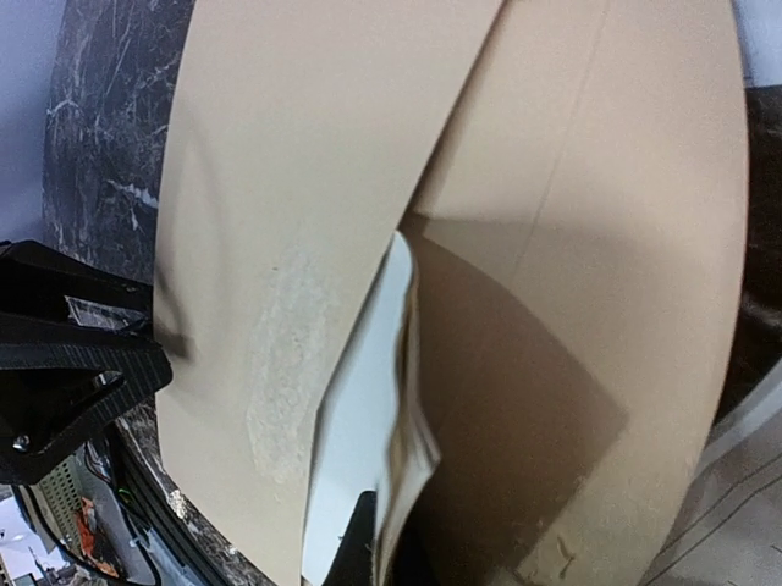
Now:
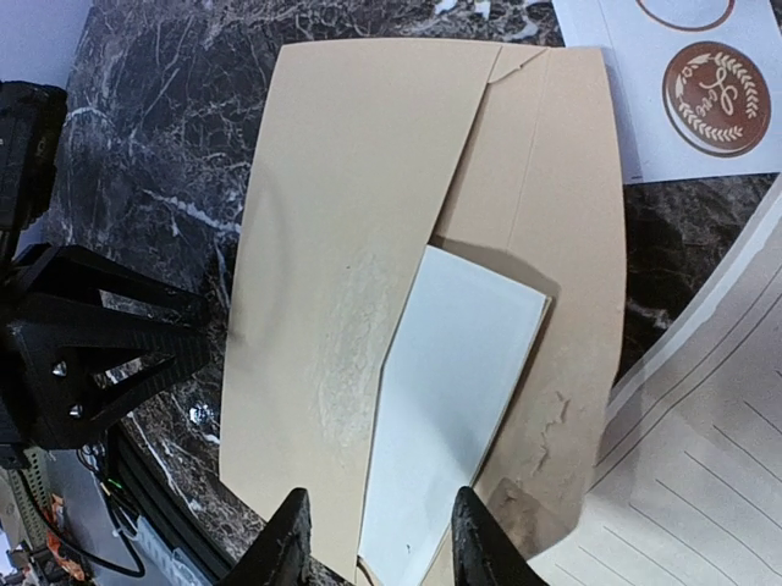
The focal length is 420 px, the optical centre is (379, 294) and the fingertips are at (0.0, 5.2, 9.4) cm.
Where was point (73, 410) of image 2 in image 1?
[17, 443]
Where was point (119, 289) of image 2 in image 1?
[81, 293]
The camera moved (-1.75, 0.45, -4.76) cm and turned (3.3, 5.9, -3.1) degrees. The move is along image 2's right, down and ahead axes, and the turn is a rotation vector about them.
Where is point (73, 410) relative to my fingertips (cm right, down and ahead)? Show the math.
Match in image 1: (17, 443)
Lens distortion: too large to triangulate
Estimated depth ≈ 13.8 cm
Right of the camera ≈ -12.7 cm
Down from the camera ≈ 4.9 cm
Offset = (right, down, depth) − fingertips = (-12.7, 4.9, 13.8) − (0.0, 5.2, 9.4) = (-12.7, -0.3, 4.4) cm
Between the fingers? no
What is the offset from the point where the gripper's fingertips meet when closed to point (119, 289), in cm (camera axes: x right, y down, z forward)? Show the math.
Match in image 1: (81, 293)
Lens distortion: too large to triangulate
Estimated depth ≈ 16.8 cm
Right of the camera ≈ -12.0 cm
Down from the camera ≈ -0.2 cm
Offset = (right, down, depth) − fingertips = (-12.0, -0.2, 16.8) − (0.0, 5.2, 9.4) = (-12.0, -5.4, 7.4) cm
Between the fingers? no
